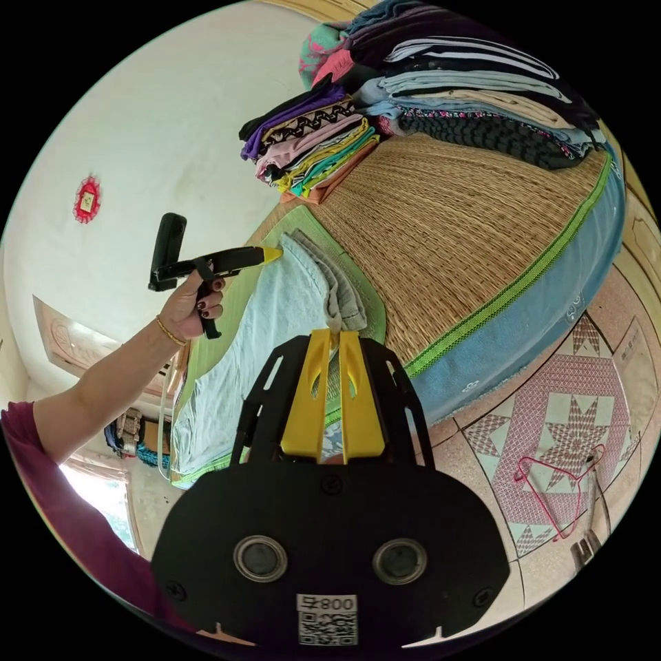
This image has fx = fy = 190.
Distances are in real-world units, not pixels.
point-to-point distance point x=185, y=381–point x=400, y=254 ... 62.8 inches
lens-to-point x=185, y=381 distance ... 47.3 inches
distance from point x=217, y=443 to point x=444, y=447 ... 35.7 inches
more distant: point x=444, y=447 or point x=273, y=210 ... Point x=273, y=210
